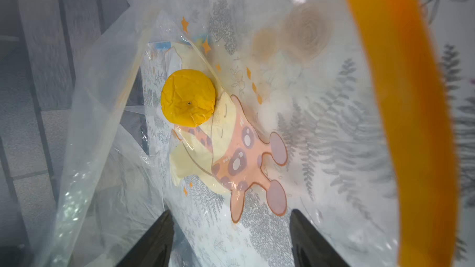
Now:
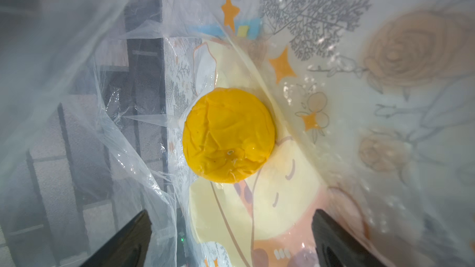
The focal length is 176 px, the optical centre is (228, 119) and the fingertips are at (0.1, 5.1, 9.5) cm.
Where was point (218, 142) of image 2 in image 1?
[181, 96]
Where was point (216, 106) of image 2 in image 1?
[178, 77]
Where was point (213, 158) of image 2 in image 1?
[179, 106]
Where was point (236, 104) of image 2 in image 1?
[190, 75]
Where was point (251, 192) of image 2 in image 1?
[210, 138]
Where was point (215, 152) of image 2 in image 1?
[180, 102]
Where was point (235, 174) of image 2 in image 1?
[193, 117]
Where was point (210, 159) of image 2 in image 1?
[177, 107]
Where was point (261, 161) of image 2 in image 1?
[208, 109]
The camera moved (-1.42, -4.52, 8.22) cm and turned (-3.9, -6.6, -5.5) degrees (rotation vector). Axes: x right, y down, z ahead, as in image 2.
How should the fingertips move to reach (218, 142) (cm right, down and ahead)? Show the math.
Match in image 1: (181, 96)
Lens distortion: small, but non-square pixels can throw off triangulation
Depth by eye ≈ 11.7 cm
Right of the camera = (x - centre x) * depth / focal length = (218 - 228) * 11.7 / 176 = -0.7 cm
Down from the camera = (y - centre y) * depth / focal length = (142 - 119) * 11.7 / 176 = 1.5 cm
Offset = (right, down, depth) - fingertips = (-0.7, 1.5, 11.7) - (0.1, 5.1, 9.5) = (-0.8, -3.6, 2.2) cm
Would closing now pinch that exact spot? no
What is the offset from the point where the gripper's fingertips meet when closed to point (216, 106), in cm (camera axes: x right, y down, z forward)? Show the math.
Match in image 1: (178, 77)
Lens distortion: small, but non-square pixels can throw off triangulation
Depth by eye ≈ 12.3 cm
Right of the camera = (x - centre x) * depth / focal length = (216 - 228) * 12.3 / 176 = -0.8 cm
Down from the camera = (y - centre y) * depth / focal length = (106 - 119) * 12.3 / 176 = -0.9 cm
Offset = (right, down, depth) - fingertips = (-0.8, -0.9, 12.3) - (0.1, 5.1, 9.5) = (-0.9, -6.0, 2.8) cm
Would closing now pinch that exact spot? no
